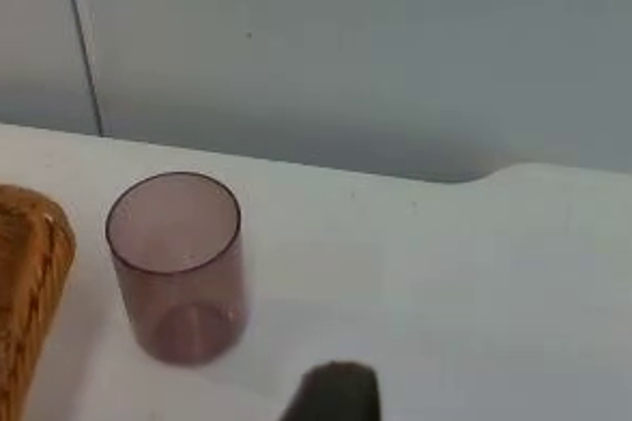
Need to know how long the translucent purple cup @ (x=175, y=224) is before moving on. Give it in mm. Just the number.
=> 100
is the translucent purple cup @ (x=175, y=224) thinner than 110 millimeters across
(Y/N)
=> Y.
